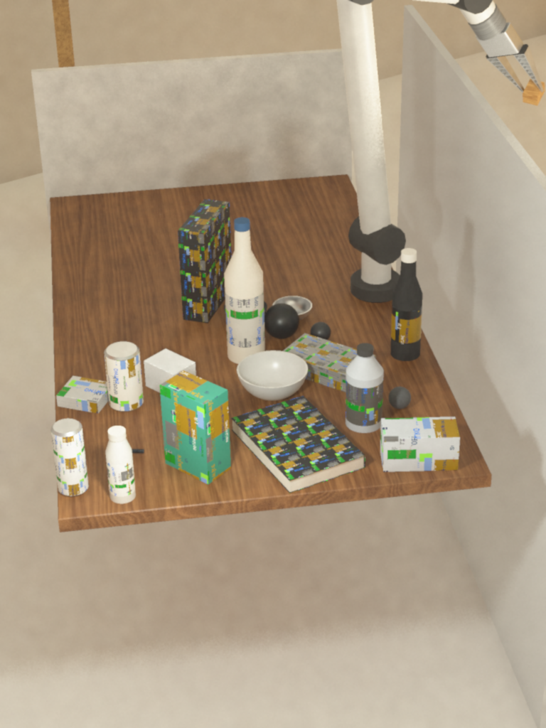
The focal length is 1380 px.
Of point <298, 224> and the box at <419, 444>, the shallower in depth is the box at <419, 444>.
The box at <419, 444> lies at a distance from point <464, 70> of about 400 cm.
Of the pair point <464, 70> and the ball at <320, 330>, the one farther out is point <464, 70>.
